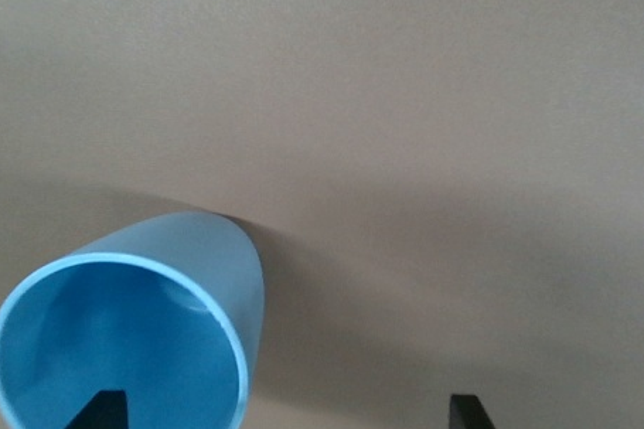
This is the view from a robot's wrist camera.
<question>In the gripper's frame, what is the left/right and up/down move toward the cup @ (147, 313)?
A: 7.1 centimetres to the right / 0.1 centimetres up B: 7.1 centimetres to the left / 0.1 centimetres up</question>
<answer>B</answer>
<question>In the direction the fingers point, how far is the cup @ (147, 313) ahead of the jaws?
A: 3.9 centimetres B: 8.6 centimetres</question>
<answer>B</answer>
